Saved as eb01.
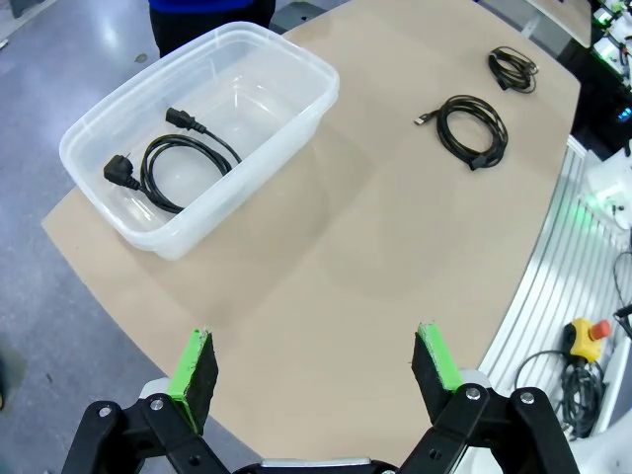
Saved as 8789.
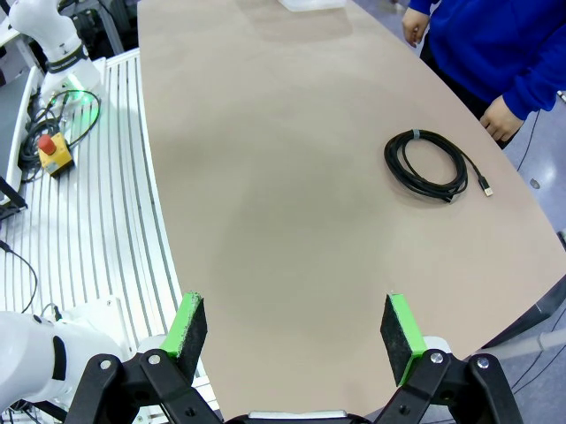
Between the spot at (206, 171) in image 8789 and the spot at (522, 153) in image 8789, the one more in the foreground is the spot at (206, 171) in image 8789.
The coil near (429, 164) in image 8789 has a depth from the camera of 19 inches.
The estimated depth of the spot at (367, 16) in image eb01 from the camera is 27 inches.
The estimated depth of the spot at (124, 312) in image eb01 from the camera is 15 inches.
